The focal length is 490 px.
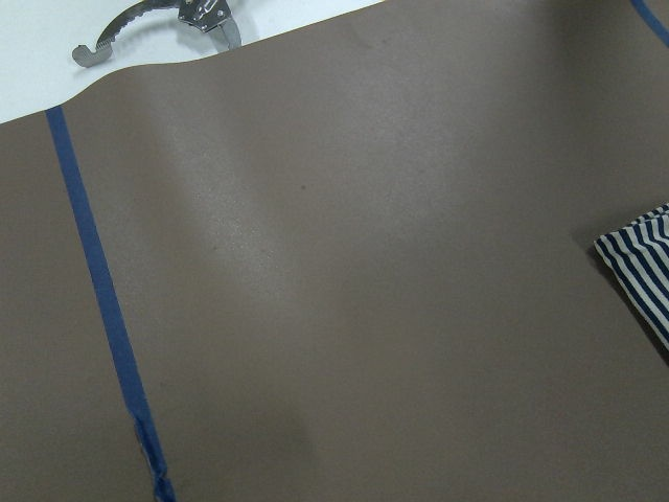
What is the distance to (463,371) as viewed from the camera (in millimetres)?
247

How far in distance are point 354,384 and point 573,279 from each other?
0.133 m

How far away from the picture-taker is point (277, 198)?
0.283 m

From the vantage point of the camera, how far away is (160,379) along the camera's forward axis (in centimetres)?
24.3

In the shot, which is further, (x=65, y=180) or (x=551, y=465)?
(x=65, y=180)

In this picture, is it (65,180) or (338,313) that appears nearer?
(338,313)

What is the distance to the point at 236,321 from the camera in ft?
0.835

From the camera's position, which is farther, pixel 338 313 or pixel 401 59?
pixel 401 59

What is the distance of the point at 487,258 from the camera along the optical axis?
271 millimetres

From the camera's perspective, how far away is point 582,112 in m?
0.310

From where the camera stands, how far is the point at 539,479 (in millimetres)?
228

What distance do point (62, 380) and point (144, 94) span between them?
0.176 m

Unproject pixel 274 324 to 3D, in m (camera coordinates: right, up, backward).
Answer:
(-0.032, -0.037, -0.254)

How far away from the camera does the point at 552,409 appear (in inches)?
9.46

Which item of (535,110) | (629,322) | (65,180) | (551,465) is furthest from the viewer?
(535,110)

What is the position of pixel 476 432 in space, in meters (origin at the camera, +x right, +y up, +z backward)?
(0.068, -0.087, -0.236)

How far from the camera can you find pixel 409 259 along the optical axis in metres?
0.270

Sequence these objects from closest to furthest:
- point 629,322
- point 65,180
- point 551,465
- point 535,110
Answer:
point 551,465, point 629,322, point 65,180, point 535,110

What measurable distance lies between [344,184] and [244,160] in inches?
2.45

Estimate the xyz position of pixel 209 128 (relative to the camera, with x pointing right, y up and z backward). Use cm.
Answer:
(-7.8, 7.8, -30.1)

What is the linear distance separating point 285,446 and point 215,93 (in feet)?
0.709

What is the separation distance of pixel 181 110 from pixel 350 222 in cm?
13.0

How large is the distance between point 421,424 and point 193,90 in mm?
241
